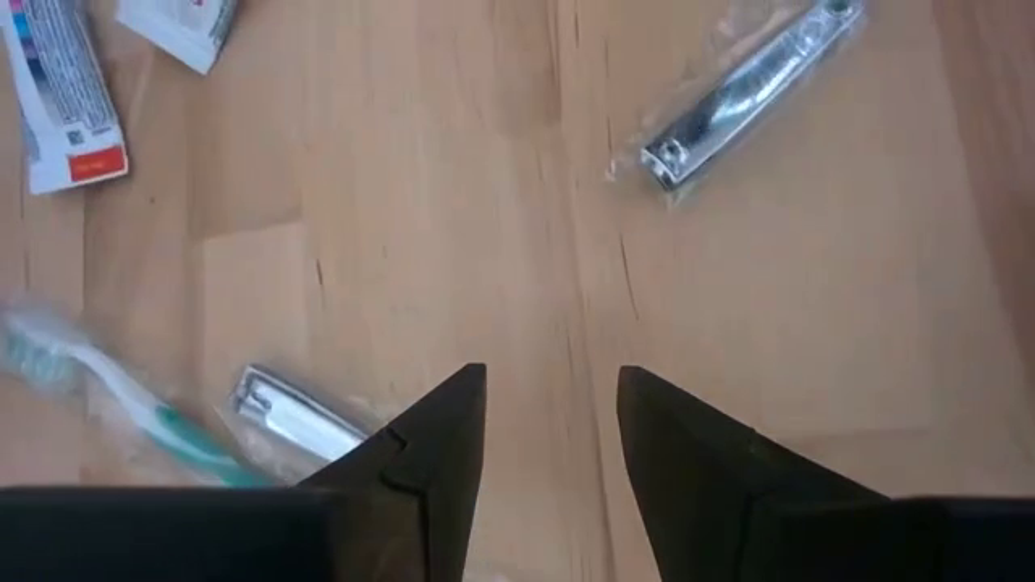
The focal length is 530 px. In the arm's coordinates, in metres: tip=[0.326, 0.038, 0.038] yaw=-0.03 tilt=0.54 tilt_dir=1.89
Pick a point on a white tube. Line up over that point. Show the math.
White tube: pixel (185, 25)
Where the gripper would land: (581, 381)
Offset right in the image ≈ -0.142 m
Offset up in the image ≈ 0.127 m
Image right, in the arm's axes = (cos(yaw), sin(yaw)) = (cos(-0.03), sin(-0.03)) = (1.000, -0.030)
Image up, in the arm's axes = (-sin(yaw), cos(yaw)) = (0.030, 1.000)
Move = offset right × image right + offset up × image up = -0.142 × (1.000, -0.030) + 0.127 × (0.030, 1.000) = (-0.138, 0.131) m
Goal = tip + move = (0.326, 0.038) + (-0.138, 0.131) = (0.188, 0.169) m
Length of the move = √((-0.138)² + 0.131²) = 0.190 m
Already lined up (within 0.02 m)? 0.190 ≥ 0.02, so no
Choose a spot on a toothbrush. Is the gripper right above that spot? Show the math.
Toothbrush: pixel (49, 346)
Where the gripper would land: (581, 381)
Offset right in the image ≈ -0.182 m
Offset up in the image ≈ 0.010 m
Image right, in the arm's axes = (cos(yaw), sin(yaw)) = (cos(-0.03), sin(-0.03)) = (1.000, -0.030)
Image up, in the arm's axes = (-sin(yaw), cos(yaw)) = (0.030, 1.000)
Move = offset right × image right + offset up × image up = -0.182 × (1.000, -0.030) + 0.010 × (0.030, 1.000) = (-0.182, 0.015) m
Goal = tip + move = (0.326, 0.038) + (-0.182, 0.015) = (0.144, 0.053) m
Length of the move = √((-0.182)² + 0.015²) = 0.183 m
Lined up (within 0.02 m)? 0.183 ≥ 0.02, so no
